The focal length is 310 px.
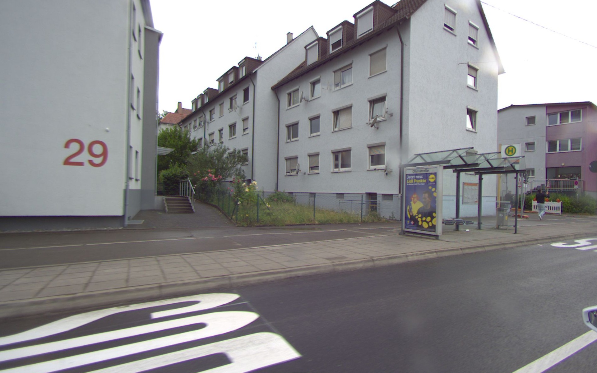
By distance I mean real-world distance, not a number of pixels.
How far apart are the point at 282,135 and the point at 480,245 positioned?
19459mm

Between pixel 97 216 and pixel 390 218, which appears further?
pixel 390 218

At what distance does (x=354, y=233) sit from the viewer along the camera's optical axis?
9661mm

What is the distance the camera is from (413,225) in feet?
32.0

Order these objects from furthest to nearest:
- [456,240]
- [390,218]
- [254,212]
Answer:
[390,218] → [254,212] → [456,240]

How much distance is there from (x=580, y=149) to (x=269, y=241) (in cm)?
3518

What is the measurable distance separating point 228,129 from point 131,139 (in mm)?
17596

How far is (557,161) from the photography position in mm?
30847

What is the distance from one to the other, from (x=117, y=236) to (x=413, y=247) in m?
8.35

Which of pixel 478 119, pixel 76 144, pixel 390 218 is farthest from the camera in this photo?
pixel 478 119

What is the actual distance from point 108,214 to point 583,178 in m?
39.2

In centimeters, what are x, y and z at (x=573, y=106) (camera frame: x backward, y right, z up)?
(-2993, 2667, 769)

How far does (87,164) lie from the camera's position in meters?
10.7

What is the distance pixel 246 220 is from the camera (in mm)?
12845

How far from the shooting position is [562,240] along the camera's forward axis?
9.90 meters

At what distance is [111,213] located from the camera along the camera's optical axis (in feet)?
37.0

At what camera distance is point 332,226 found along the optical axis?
1254 cm

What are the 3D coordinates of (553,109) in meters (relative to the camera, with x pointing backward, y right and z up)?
(-31.07, 25.67, 7.76)

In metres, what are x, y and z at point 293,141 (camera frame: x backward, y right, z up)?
(-24.23, -0.58, 3.62)

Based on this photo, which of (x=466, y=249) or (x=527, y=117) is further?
(x=527, y=117)

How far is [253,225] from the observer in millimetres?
12447

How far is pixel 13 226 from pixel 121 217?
10.2 ft

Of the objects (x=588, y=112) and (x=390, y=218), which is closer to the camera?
(x=390, y=218)
